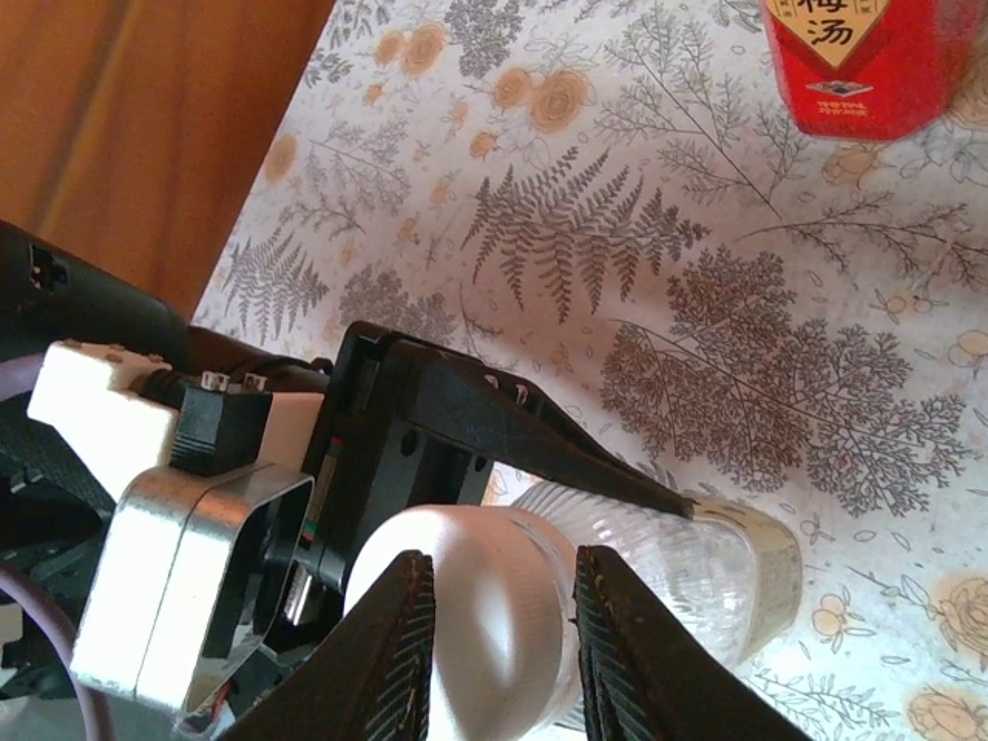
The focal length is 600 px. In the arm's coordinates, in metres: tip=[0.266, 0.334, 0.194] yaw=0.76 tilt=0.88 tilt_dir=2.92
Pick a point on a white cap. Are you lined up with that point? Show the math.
White cap: at (505, 670)
Where the gripper would land if lowered straight down: (508, 577)
Offset right in the image ≈ 0.004 m
Offset up in the image ≈ -0.012 m
Image right, in the arm's axes = (cos(yaw), sin(yaw)) = (cos(0.76), sin(0.76)) = (0.725, 0.689)
Image up, in the arm's axes = (-sin(yaw), cos(yaw)) = (-0.689, 0.725)
Move = offset right * image right + offset up * image up = 0.004 * (0.725, 0.689) + (-0.012) * (-0.689, 0.725) = (0.011, -0.006) m
Target = tip + move = (0.266, 0.334) + (0.011, -0.006) = (0.277, 0.328) m
Length of the move = sqrt(0.011^2 + (-0.006)^2) = 0.013 m
Lined up (within 0.02 m)? 0.013 < 0.02, so yes
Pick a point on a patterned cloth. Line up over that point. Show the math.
Patterned cloth: at (571, 192)
Where the gripper would land if lowered straight down: (508, 577)
Offset right in the image ≈ -0.085 m (as if seen from straight overhead; perspective puts the point's pixel right of the landing spot)
Offset up in the image ≈ 0.189 m
Image right, in the arm's axes = (cos(yaw), sin(yaw)) = (cos(0.76), sin(0.76)) = (0.725, 0.689)
Image up, in the arm's axes = (-sin(yaw), cos(yaw)) = (-0.689, 0.725)
Move = offset right * image right + offset up * image up = -0.085 * (0.725, 0.689) + 0.189 * (-0.689, 0.725) = (-0.192, 0.078) m
Target = tip + move = (0.266, 0.334) + (-0.192, 0.078) = (0.074, 0.412) m
Length of the move = sqrt((-0.192)^2 + 0.078^2) = 0.207 m
Lined up before the move (within 0.02 m)? 0.207 >= 0.02, so no
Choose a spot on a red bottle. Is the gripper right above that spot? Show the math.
Red bottle: at (869, 70)
Where the gripper would land if lowered straight down: (508, 577)
Offset right in the image ≈ 0.063 m
Offset up in the image ≈ 0.162 m
Image right, in the arm's axes = (cos(yaw), sin(yaw)) = (cos(0.76), sin(0.76)) = (0.725, 0.689)
Image up, in the arm's axes = (-sin(yaw), cos(yaw)) = (-0.689, 0.725)
Move = offset right * image right + offset up * image up = 0.063 * (0.725, 0.689) + 0.162 * (-0.689, 0.725) = (-0.066, 0.161) m
Target = tip + move = (0.266, 0.334) + (-0.066, 0.161) = (0.200, 0.495) m
Length of the move = sqrt((-0.066)^2 + 0.161^2) = 0.174 m
Lined up (within 0.02 m)? 0.174 >= 0.02, so no
